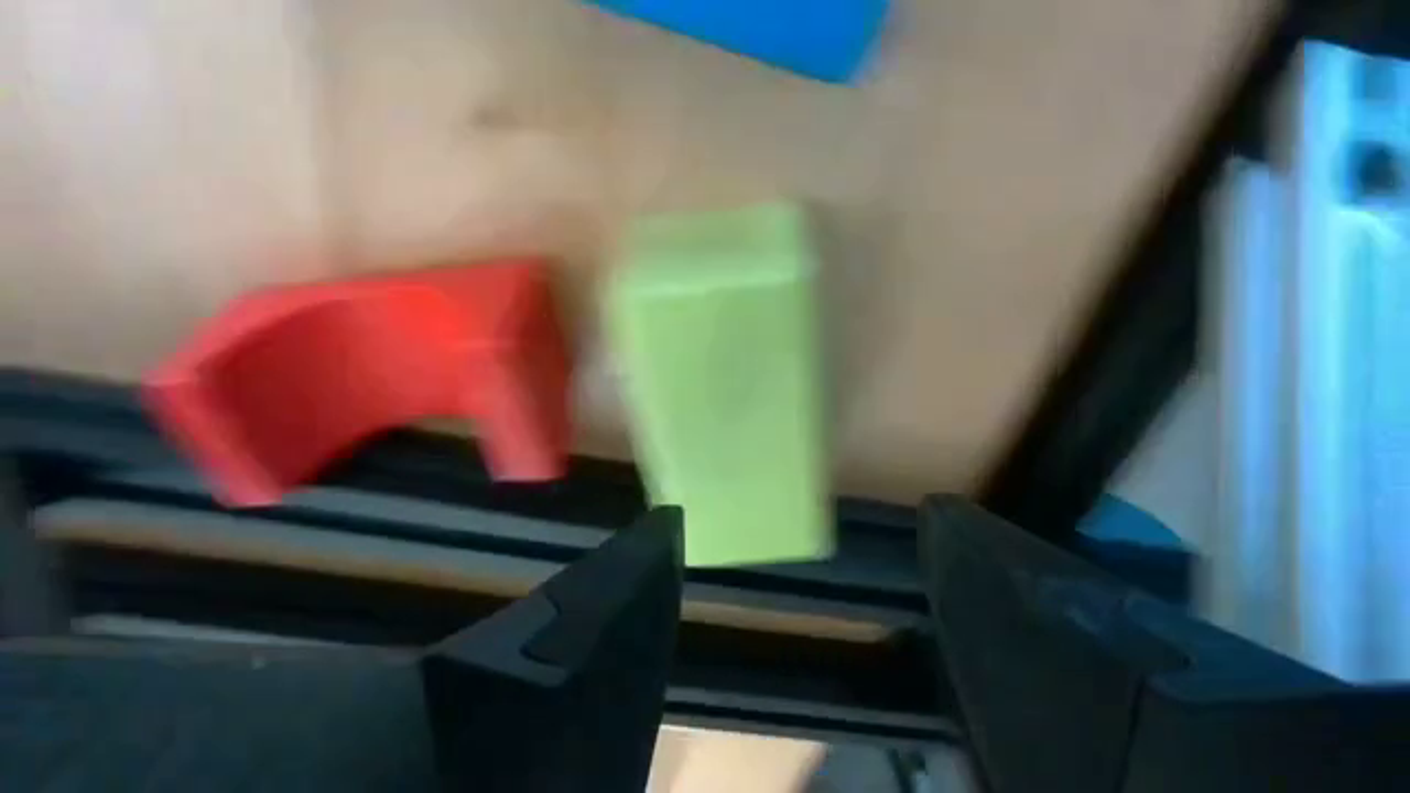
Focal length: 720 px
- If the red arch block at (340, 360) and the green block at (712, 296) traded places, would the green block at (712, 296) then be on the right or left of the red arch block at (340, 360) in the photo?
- left
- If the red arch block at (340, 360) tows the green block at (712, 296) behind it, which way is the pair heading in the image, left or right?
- left
